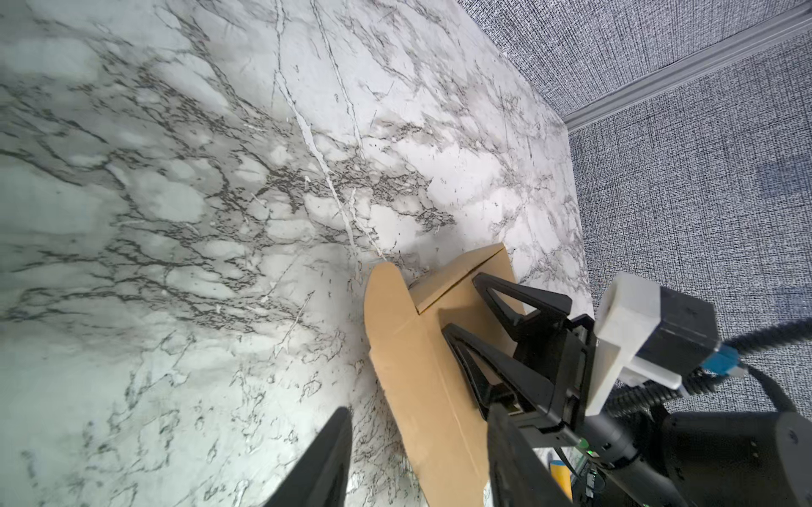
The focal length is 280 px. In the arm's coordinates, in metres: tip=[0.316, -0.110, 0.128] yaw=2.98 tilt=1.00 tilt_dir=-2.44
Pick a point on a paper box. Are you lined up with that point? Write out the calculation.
Paper box: at (412, 372)
Where the gripper would land if lowered vertically: (274, 382)
Offset right in the image ≈ 0.069 m
Offset up in the image ≈ 0.003 m
Image right, in the arm's axes = (cos(yaw), sin(yaw)) = (cos(2.98), sin(2.98)) = (-0.987, 0.161)
Image up, in the arm's axes = (-sin(yaw), cos(yaw)) = (-0.161, -0.987)
Move = offset right × image right + offset up × image up = 0.069 × (-0.987, 0.161) + 0.003 × (-0.161, -0.987) = (-0.069, 0.008) m
Goal = tip + move = (0.316, -0.110) + (-0.069, 0.008) = (0.247, -0.102) m
Length of the move = √((-0.069)² + 0.008²) = 0.069 m
Lined up (within 0.02 m)? 0.069 ≥ 0.02, so no
